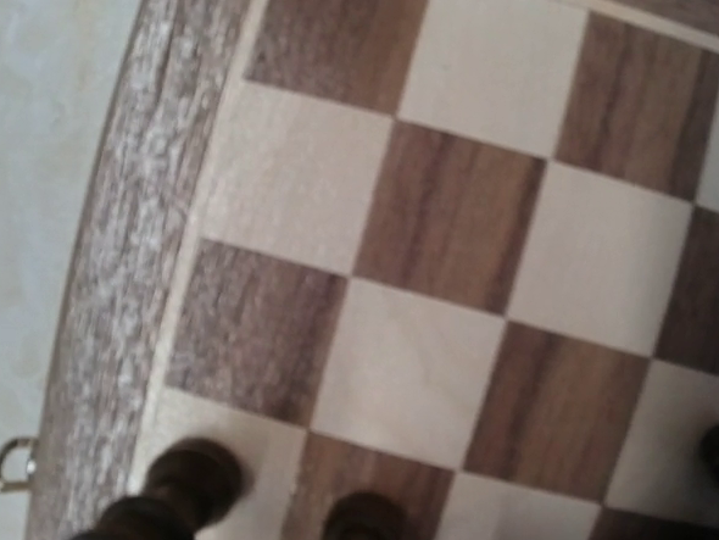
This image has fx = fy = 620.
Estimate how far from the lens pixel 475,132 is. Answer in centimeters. The camera is 11.2 centimetres from pixel 475,132.
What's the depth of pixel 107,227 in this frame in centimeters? The camera is 11.8 centimetres from pixel 107,227.
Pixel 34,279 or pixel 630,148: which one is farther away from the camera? It would be pixel 34,279.
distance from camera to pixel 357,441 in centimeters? The camera is 11.7 centimetres from pixel 357,441.
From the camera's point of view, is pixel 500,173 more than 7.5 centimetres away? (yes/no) Yes
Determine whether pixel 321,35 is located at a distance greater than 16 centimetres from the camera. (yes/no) No
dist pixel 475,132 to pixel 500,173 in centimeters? approx 0.9 centimetres
